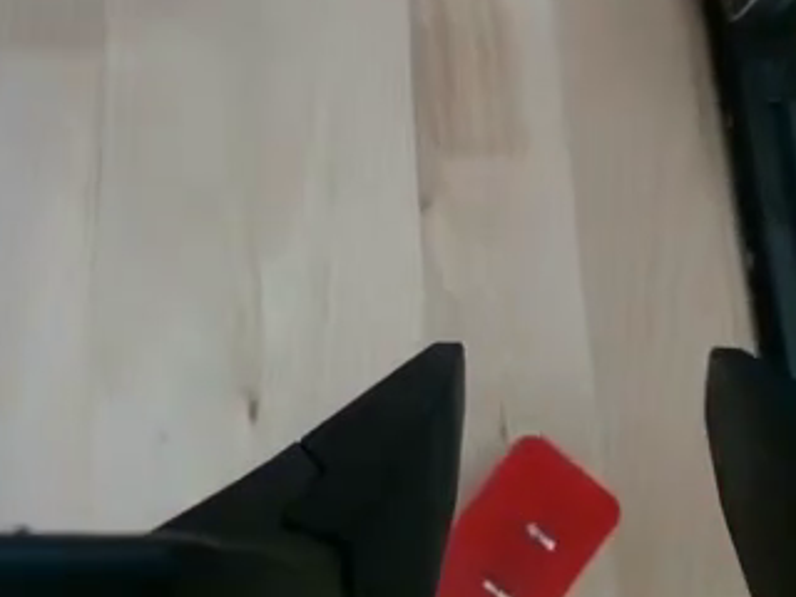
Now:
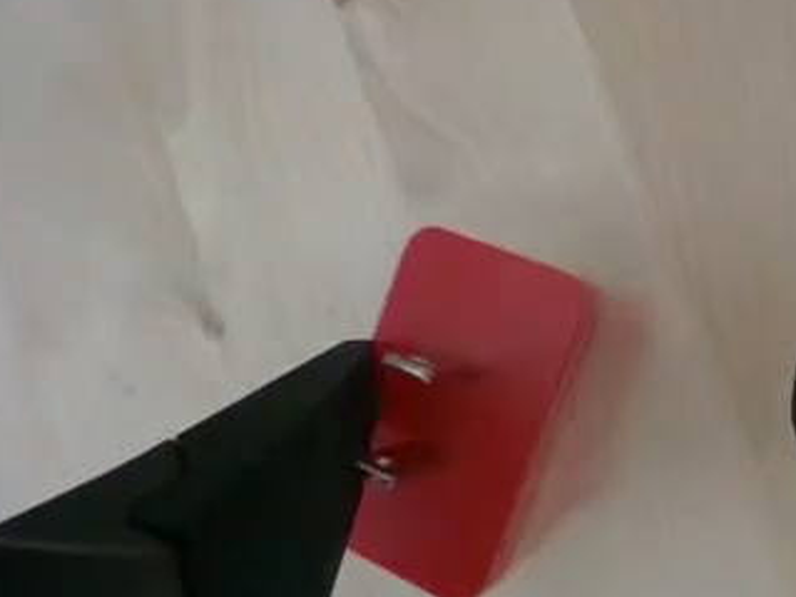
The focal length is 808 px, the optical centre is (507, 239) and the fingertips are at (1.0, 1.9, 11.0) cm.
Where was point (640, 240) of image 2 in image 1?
[585, 434]
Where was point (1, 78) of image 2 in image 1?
[145, 178]
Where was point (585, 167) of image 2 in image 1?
[560, 373]
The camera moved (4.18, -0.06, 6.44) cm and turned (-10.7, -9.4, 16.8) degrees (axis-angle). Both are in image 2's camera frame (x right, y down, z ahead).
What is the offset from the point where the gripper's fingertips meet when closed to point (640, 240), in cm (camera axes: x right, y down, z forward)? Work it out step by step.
Match in image 1: (585, 434)
Lens distortion: small
Without the rotation = (585, 434) rotated by (10.7, 9.4, -16.8) degrees = (749, 235)
Shift in x = 749 - 640 = 109 px
Pixels from centre = 749 - 507 = 242 px
Depth = (focal length * move right - pixels from centre * move ahead) / shift = (808 * 4.18 - 242 * 6.44) / 109 = (3377.44 - 1558.48) / 109 = 1818.96 / 109 = 16.7 cm
Right of the camera = (x - centre x) * depth / focal length = (640 - 507) * 16.7 / 808 = 2.7 cm
Down from the camera = (y - centre y) * depth / focal length = (240 - 239) * 16.7 / 808 = 0.0 cm
Offset = (right, down, depth) - fingertips = (2.7, 0.0, 16.7) - (1.0, 1.9, 11.0) = (1.7, -1.9, 5.7) cm
Between the fingers? no
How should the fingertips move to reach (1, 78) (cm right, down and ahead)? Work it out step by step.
Match in image 1: (145, 178)
Lens distortion: small
Without the rotation = (145, 178) rotated by (10.7, 9.4, -16.8) degrees = (264, 118)
Shift in x = 264 - 1 = 263 px
Pixels from centre = 264 - 507 = -243 px
Depth = (focal length * move right - pixels from centre * move ahead) / shift = (808 * 4.18 - (-243) * 6.44) / 263 = (3377.44 - (-1564.92)) / 263 = 4942.36 / 263 = 18.8 cm
Right of the camera = (x - centre x) * depth / focal length = (1 - 507) * 18.8 / 808 = -11.8 cm
Down from the camera = (y - centre y) * depth / focal length = (78 - 239) * 18.8 / 808 = -3.7 cm
Offset = (right, down, depth) - fingertips = (-11.8, -3.7, 18.8) - (1.0, 1.9, 11.0) = (-12.8, -5.6, 7.8) cm
Between the fingers? no
